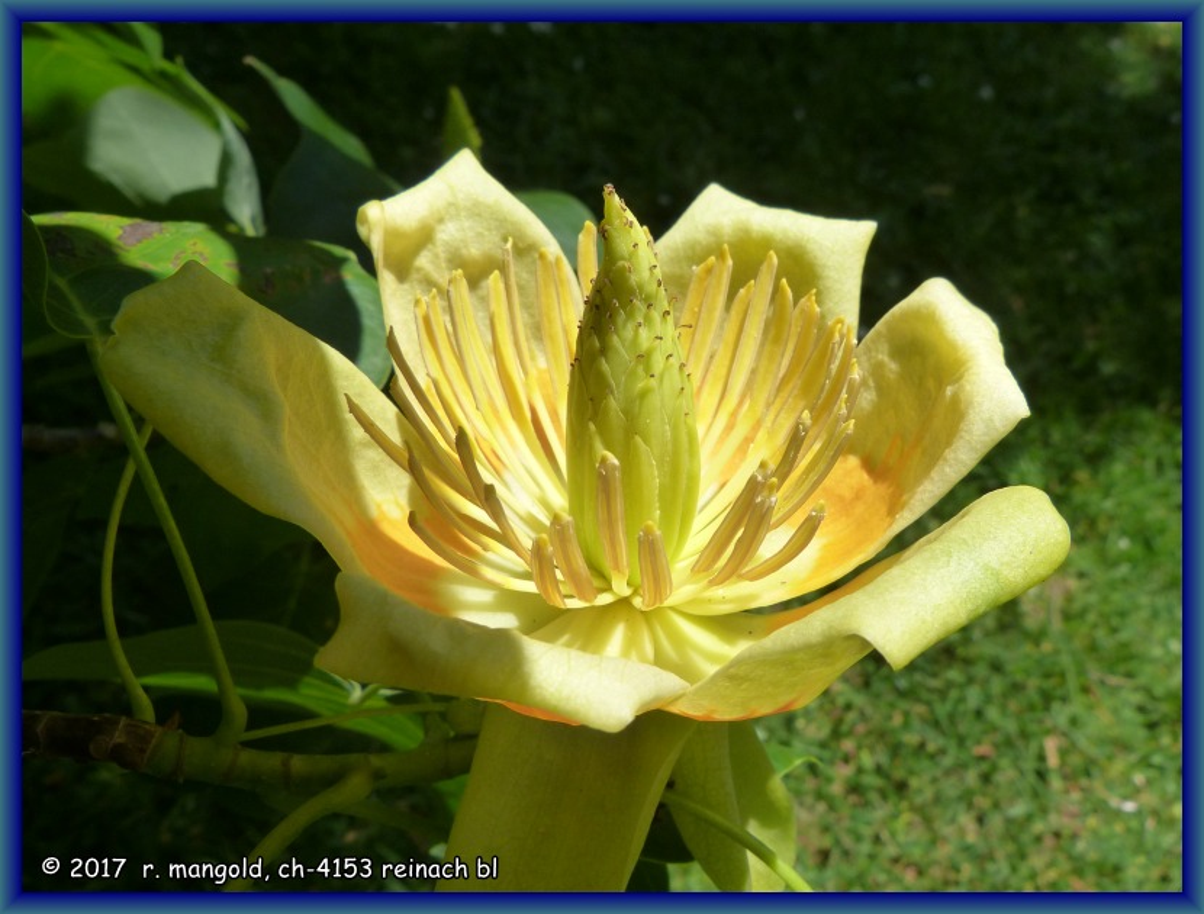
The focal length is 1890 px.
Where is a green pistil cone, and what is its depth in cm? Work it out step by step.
Position in the image: (631, 398)
Edges: (614, 189), (637, 581)
Size in pixels = sqrt((637 - 614)^2 + (581 - 189)^2) = 393 px
Physical size: about 3.3 cm
Depth = focal length * physical size / size in pixels = 1890 * 3.3 / 393 = 15.9 cm
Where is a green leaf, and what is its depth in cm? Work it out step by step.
Position in the image: (251, 670)
Edges: (28, 659), (419, 723)
Size in pixels = sqrt((419 - 28)^2 + (723 - 659)^2) = 396 px
Physical size: about 3.6 cm
Depth = focal length * physical size / size in pixels = 1890 * 3.6 / 396 = 17.2 cm
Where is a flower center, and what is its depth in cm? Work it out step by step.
Position in the image: (623, 431)
Edges: (374, 440), (849, 418)
Size in pixels = sqrt((849 - 374)^2 + (440 - 418)^2) = 476 px
Physical size: about 4.2 cm
Depth = focal length * physical size / size in pixels = 1890 * 4.2 / 476 = 16.7 cm
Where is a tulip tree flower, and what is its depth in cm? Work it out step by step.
Position in the image: (609, 486)
Edges: (116, 385), (1066, 537)
Size in pixels = sqrt((1066 - 116)^2 + (537 - 385)^2) = 962 px
Physical size: about 8.2 cm
Depth = focal length * physical size / size in pixels = 1890 * 8.2 / 962 = 16.1 cm
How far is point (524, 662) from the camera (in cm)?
13.4
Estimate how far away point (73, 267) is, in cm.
16.6
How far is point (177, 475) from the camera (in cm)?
19.6
